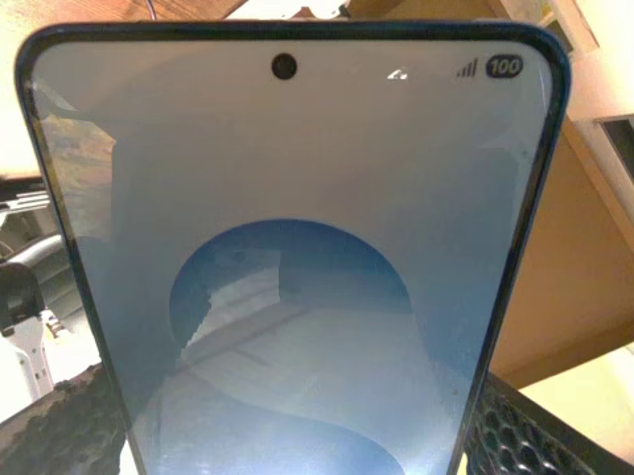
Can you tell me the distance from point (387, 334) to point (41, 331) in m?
0.533

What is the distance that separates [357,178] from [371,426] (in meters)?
0.052

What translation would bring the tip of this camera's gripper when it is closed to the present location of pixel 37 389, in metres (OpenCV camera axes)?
(-0.311, 0.138, 0.373)

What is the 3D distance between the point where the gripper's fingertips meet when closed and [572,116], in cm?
89.8

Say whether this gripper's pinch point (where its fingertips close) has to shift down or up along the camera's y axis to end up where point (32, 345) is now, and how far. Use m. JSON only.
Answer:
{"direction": "down", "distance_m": 0.088}

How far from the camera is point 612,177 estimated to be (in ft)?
2.757

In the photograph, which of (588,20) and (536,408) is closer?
(536,408)

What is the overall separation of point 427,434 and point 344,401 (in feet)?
0.065

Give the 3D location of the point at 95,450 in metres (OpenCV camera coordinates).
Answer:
(-0.045, 0.043, 0.084)

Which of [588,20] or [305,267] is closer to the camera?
[305,267]

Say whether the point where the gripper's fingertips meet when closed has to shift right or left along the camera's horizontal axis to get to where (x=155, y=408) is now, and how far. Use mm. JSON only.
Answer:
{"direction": "left", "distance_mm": 28}

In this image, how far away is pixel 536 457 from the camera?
62mm

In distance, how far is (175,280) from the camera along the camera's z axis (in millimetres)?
71

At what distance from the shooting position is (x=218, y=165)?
0.061 m

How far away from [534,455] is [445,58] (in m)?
0.057

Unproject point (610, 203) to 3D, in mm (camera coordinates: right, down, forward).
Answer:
(574, -66, 852)

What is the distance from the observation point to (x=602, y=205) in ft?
2.796

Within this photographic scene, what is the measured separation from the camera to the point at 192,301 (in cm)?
7.2

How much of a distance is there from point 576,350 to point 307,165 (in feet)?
3.291

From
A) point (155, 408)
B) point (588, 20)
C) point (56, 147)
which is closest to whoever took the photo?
point (56, 147)

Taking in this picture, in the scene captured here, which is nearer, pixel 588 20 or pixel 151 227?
pixel 151 227

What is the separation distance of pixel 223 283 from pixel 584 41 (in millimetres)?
727

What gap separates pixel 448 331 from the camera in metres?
0.074

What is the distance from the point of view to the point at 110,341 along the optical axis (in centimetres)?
7.6

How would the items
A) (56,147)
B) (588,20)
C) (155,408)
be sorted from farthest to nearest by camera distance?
(588,20), (155,408), (56,147)

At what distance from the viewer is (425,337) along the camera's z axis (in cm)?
7.5

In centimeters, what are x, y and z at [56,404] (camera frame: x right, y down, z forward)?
(-4.7, 3.0, 7.5)
